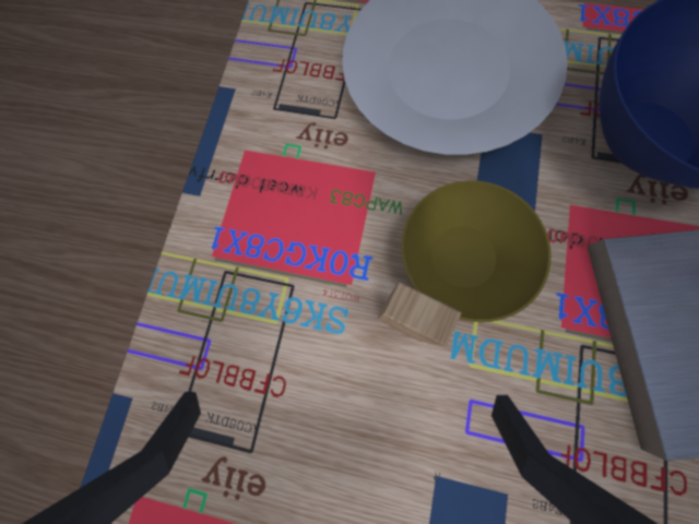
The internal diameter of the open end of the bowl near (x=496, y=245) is 93 millimeters.
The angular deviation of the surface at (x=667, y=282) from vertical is 90°.
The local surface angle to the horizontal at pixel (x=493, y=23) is 24°.
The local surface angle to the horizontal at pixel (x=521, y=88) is 22°.
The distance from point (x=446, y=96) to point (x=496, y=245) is 131 millimeters.
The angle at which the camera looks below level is 77°.
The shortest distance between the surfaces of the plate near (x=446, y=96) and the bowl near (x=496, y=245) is 31 millimeters.
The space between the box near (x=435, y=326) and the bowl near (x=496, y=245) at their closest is 4 millimeters.
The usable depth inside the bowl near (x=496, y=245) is 24 millimeters.
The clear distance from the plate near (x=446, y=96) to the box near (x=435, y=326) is 114 millimeters.
